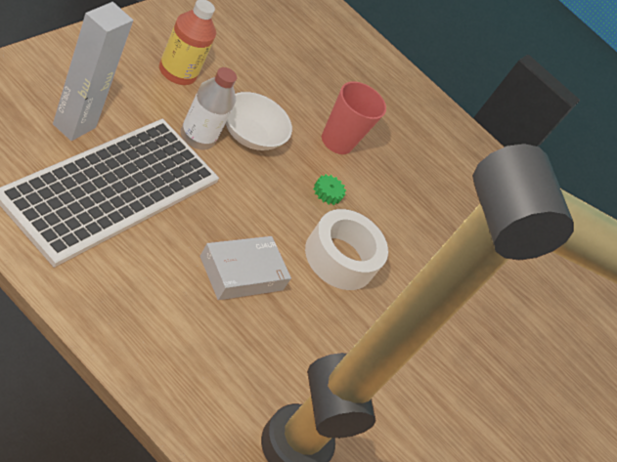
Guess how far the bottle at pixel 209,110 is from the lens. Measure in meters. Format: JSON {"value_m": 1.29}
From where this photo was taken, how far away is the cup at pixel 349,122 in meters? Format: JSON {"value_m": 1.42}
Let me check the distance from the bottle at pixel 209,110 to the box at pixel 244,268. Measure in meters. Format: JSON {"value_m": 0.25}
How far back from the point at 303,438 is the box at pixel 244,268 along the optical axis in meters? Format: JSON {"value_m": 0.16}
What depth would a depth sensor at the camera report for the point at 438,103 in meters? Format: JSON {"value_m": 1.69}
